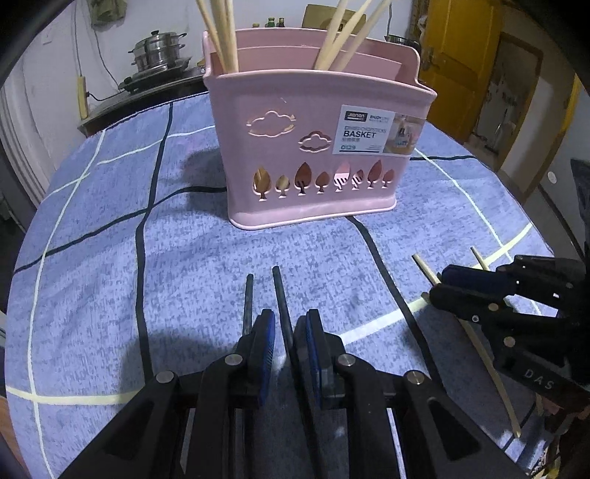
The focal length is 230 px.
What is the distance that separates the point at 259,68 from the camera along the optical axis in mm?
105

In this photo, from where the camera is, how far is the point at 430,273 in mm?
147

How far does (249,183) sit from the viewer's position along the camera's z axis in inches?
5.40

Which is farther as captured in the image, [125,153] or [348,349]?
[125,153]

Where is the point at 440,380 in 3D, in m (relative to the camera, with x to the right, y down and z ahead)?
(0.093, 0.078, 0.105)

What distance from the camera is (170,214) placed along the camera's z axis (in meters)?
0.163

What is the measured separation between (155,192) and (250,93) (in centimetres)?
14.9

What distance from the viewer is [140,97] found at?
0.637 meters

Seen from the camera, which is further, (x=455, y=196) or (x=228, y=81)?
(x=455, y=196)

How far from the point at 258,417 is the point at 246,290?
0.075m

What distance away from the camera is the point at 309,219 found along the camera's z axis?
0.167 meters

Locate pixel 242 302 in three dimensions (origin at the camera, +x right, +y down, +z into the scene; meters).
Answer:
(-0.030, 0.026, 0.131)

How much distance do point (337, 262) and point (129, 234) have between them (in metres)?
0.166

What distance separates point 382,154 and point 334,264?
0.084 m

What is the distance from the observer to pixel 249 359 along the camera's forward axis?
80 mm

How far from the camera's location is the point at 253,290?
0.135 meters

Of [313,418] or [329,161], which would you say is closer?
[313,418]
